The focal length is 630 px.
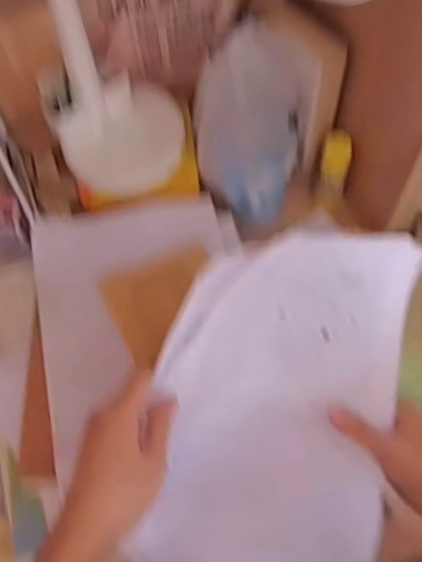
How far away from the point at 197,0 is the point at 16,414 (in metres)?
0.473

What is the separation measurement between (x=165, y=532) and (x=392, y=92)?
42.8 cm

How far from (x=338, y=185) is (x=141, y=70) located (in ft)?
0.884

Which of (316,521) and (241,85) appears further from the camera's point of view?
(241,85)

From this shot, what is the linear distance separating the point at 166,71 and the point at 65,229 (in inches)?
9.43

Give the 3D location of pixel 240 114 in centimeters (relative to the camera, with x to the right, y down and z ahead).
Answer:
(2.9, -16.5, 62.0)

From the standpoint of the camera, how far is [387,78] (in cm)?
56.9

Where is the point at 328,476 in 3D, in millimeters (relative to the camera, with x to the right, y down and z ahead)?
(94, 157, 517)

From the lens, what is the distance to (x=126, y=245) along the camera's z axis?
66.7cm

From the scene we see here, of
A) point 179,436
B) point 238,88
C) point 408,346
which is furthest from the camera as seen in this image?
point 408,346

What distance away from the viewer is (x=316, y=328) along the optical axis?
1.744ft

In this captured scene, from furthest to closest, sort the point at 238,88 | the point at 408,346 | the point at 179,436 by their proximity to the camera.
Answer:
the point at 408,346
the point at 238,88
the point at 179,436

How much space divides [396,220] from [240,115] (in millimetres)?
207

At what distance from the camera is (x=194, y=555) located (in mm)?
504

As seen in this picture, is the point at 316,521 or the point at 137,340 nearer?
the point at 316,521

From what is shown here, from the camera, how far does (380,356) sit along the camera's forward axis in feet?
1.746

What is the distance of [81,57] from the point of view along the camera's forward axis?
0.622m

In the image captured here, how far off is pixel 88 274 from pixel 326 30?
33.3 centimetres

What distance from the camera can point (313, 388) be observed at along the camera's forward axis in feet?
1.726

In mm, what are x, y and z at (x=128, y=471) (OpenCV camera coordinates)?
(-57, 130, 436)

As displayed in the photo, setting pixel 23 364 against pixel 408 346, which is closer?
pixel 23 364

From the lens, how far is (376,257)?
505mm

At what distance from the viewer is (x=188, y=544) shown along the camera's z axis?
505 millimetres
